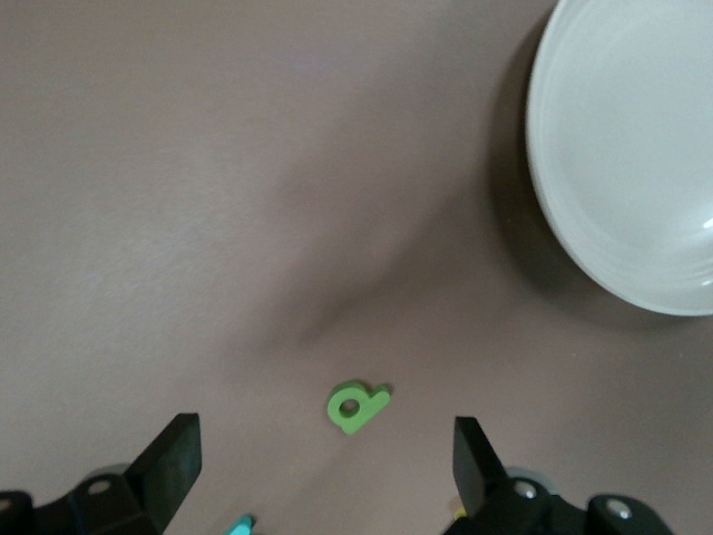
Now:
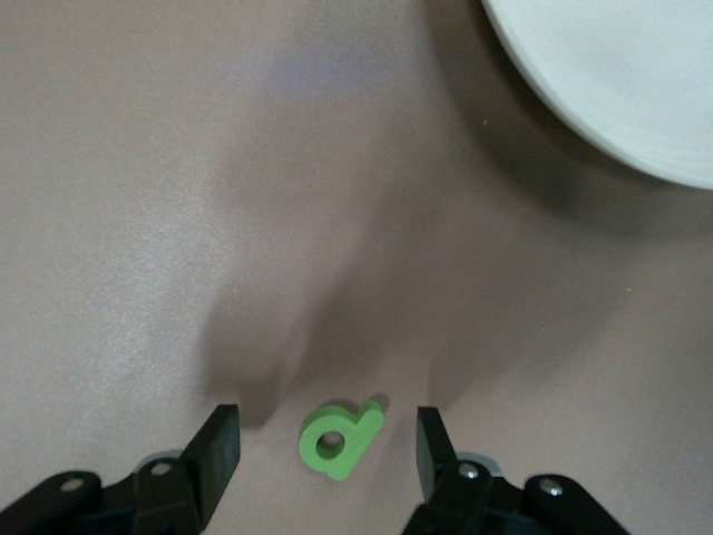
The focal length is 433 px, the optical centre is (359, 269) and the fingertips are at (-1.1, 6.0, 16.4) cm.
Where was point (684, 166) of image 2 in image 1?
[620, 281]
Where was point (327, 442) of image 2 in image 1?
[345, 406]
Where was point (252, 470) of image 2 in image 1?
[288, 413]
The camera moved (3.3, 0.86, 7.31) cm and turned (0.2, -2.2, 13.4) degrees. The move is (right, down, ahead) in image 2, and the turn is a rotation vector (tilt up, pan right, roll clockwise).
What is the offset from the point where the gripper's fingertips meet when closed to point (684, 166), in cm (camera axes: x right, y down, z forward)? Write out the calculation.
Same point in image 1: (620, 281)
Lens distortion: small
Without the rotation = (620, 281) rotated by (-0.2, 2.2, -13.4) degrees = (639, 219)
Shift in y = 219 − 166 = 53 px
Pixels from centre = 219 − 269 = -50 px
Depth = (focal length × move down − pixels from centre × move ahead) ÷ shift = (433 × 0.86 − (-50) × 7.31) ÷ 53 = (372.38 − (-365.5)) ÷ 53 = 737.88 ÷ 53 = 13.9 cm
Right of the camera ≈ 10.6 cm
Down from the camera ≈ -3.3 cm
From the fingertips = (right, down, depth) − fingertips = (10.6, -3.3, 13.9) − (-1.1, 6.0, 16.4) = (11.7, -9.3, -2.5) cm
Between the fingers? no
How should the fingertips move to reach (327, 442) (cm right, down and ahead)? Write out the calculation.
Same point in image 1: (345, 406)
Lens distortion: small
Without the rotation = (345, 406) rotated by (-0.2, 2.2, -13.4) degrees = (394, 405)
Shift in x = 394 − 327 = 67 px
Pixels from centre = 394 − 359 = 35 px
Depth = (focal length × move right − pixels from centre × move ahead) ÷ shift = (433 × 3.3 − 35 × 7.31) ÷ 67 = (1428.9 − 255.85) ÷ 67 = 1173.05 ÷ 67 = 17.5 cm
Right of the camera = (x − centre x) × depth ÷ focal length = (327 − 359) × 17.5 ÷ 433 = -1.3 cm
Down from the camera = (y − centre y) × depth ÷ focal length = (442 − 269) × 17.5 ÷ 433 = 7.0 cm
From the fingertips = (right, down, depth) − fingertips = (-1.3, 7.0, 17.5) − (-1.1, 6.0, 16.4) = (-0.2, 1.0, 1.1) cm
Between the fingers? maybe
